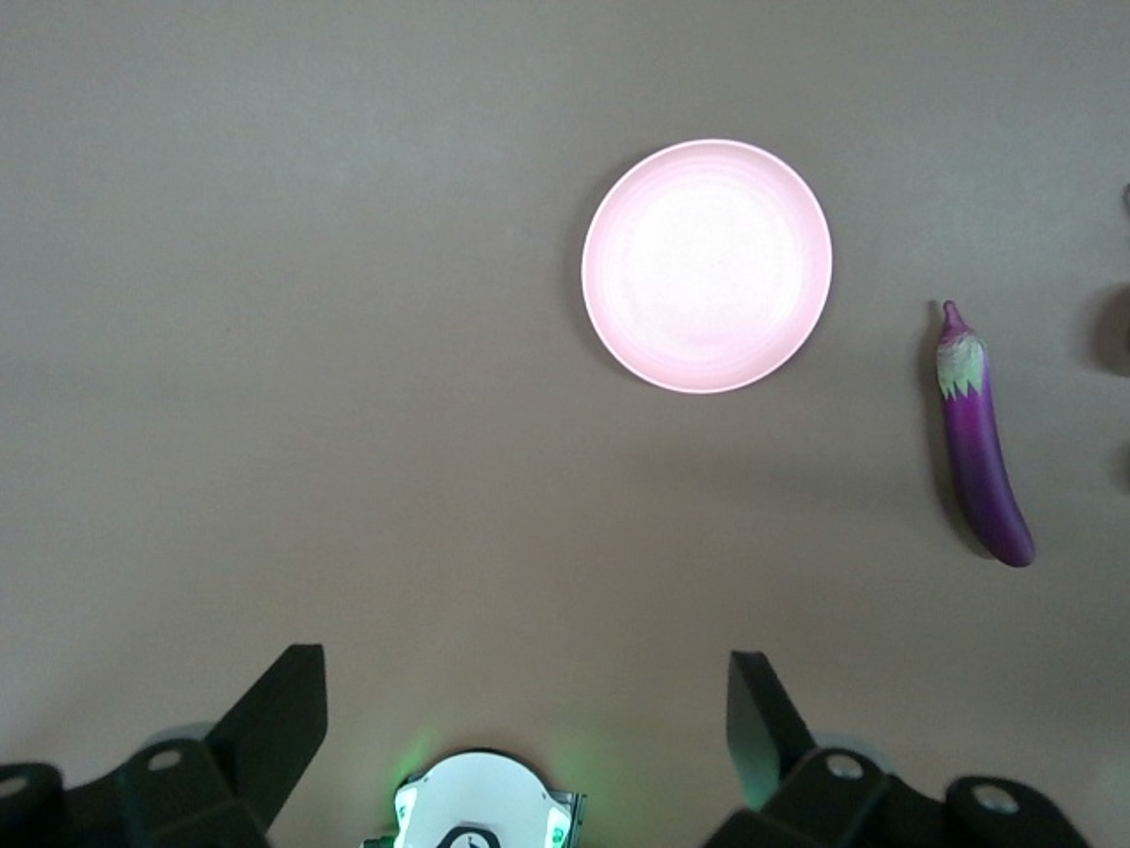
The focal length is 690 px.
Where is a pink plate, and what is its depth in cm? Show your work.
Pixel: (707, 265)
Opposite edges: (707, 140), (707, 393)
Size in pixels = 393 − 140 = 253 px
True size ≈ 20.0 cm
Depth = focal length × true size ÷ size in pixels = 690 × 20.0 ÷ 253 = 54.5 cm
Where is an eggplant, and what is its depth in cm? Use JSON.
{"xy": [984, 444], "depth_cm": 56.6}
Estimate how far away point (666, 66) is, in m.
0.529
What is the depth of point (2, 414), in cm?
63.8
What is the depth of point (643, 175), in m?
0.538
